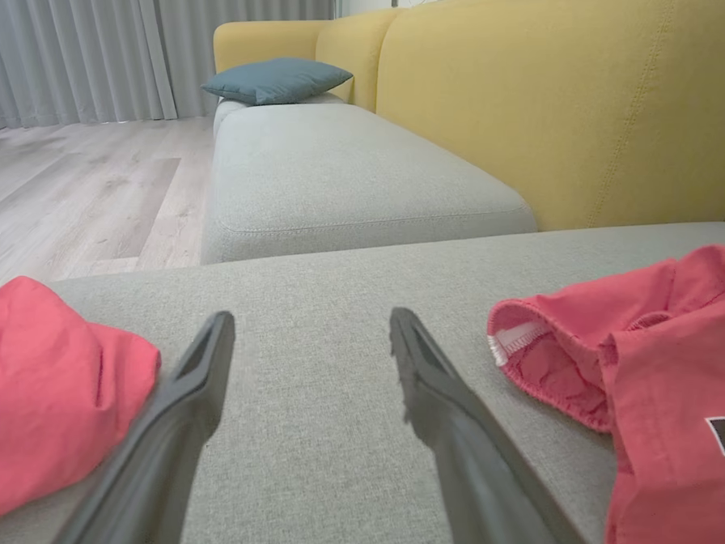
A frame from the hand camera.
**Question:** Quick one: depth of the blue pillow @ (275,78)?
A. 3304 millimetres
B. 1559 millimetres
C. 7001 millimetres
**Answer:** B

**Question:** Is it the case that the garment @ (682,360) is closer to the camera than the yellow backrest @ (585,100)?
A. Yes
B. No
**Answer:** A

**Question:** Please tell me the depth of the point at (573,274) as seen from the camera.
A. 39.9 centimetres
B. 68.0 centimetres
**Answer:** A

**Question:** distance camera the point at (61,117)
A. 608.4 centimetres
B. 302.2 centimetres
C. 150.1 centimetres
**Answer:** B

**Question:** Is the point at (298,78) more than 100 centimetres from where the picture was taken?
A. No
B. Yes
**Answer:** B

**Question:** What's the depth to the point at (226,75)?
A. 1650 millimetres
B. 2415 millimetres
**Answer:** A

